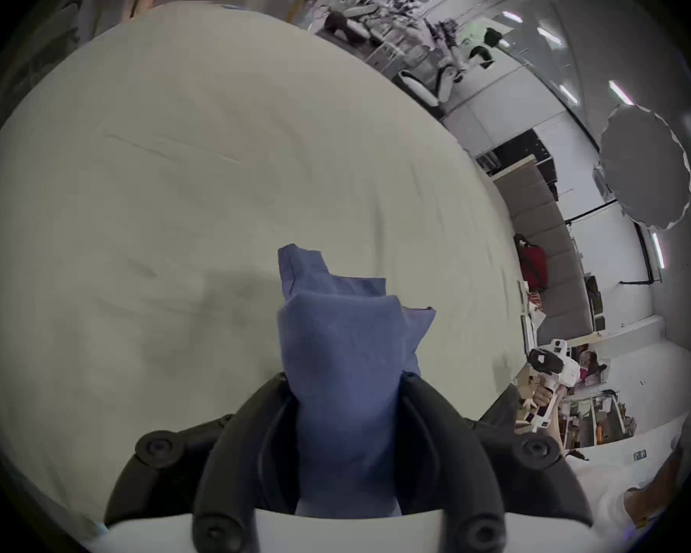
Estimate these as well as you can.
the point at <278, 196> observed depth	211 millimetres
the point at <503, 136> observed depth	1931 millimetres
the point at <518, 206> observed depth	1051 millimetres
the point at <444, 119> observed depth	2613 millimetres
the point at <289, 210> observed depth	214 millimetres
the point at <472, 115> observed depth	2220 millimetres
